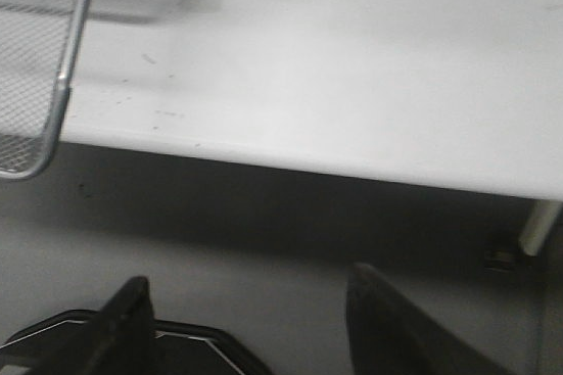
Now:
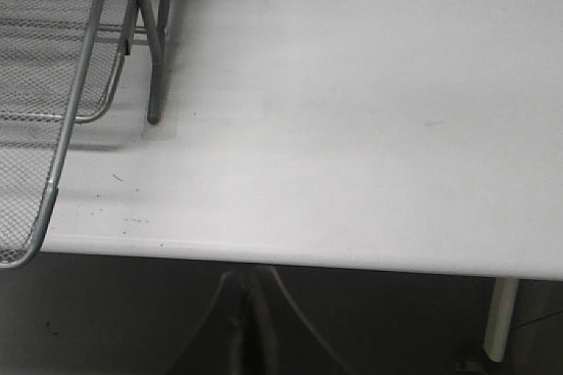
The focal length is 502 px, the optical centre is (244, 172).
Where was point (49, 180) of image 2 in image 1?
[60, 75]
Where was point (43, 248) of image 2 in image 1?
[62, 141]
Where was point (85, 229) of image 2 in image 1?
[111, 120]
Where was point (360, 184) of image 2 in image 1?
[445, 84]
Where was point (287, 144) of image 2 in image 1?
[358, 27]
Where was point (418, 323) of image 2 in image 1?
[454, 211]
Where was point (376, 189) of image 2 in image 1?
[465, 92]
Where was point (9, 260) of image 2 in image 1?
[19, 169]
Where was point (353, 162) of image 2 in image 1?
[440, 56]
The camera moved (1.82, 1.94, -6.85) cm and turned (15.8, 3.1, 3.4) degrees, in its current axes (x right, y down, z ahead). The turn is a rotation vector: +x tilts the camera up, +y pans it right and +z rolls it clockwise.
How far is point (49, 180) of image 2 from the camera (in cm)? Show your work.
Match in image 1: (60, 75)
Lens distortion: small
Corrected for the turn = (60, 75) rotated by (-15.8, -3.1, -3.4) degrees = (29, 226)
Parallax in y = 226 - 180 = 46 px
Pixels from centre = 226 - 172 = 54 px
Depth = (focal length * move down - pixels from centre * move ahead) / parallax = (502 * 1.94 - 54 * (-6.85)) / 46 = (973.88 - (-369.9)) / 46 = 1343.78 / 46 = 29.2 cm
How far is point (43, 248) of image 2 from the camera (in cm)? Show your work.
Match in image 1: (62, 141)
Lens distortion: small
Corrected for the turn = (62, 141) rotated by (-15.8, -3.1, -3.4) degrees = (28, 294)
Parallax in y = 294 - 248 = 46 px
Pixels from centre = 294 - 172 = 122 px
Depth = (focal length * move down - pixels from centre * move ahead) / parallax = (502 * 1.94 - 122 * (-6.85)) / 46 = (973.88 - (-835.7)) / 46 = 1809.58 / 46 = 39.3 cm
